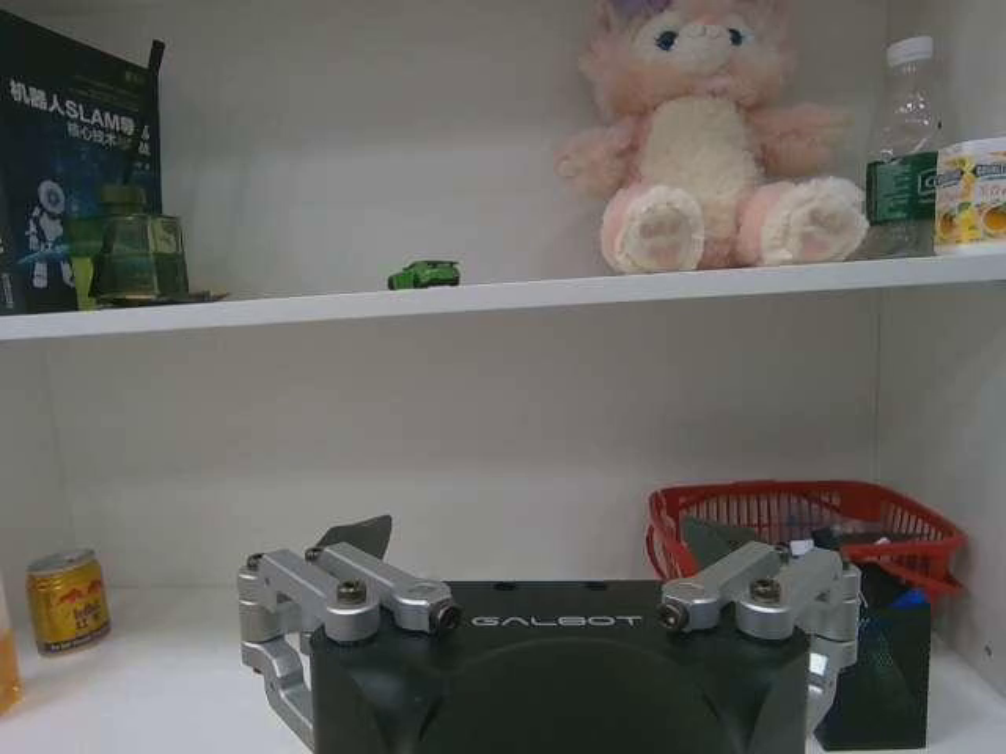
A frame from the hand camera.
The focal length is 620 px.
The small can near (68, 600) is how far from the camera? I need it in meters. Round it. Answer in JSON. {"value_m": 0.62}
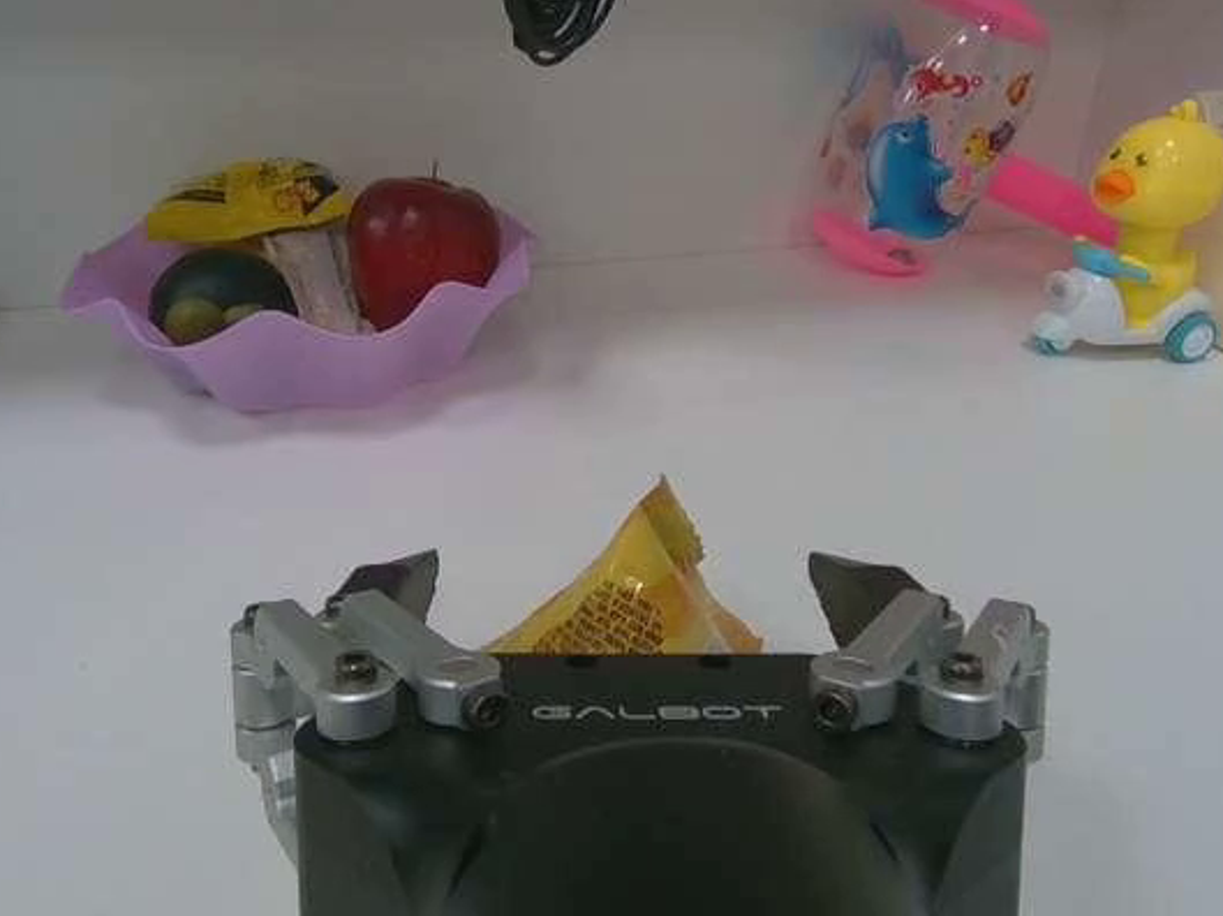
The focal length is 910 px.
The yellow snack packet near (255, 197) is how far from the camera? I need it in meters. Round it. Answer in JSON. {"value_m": 0.43}
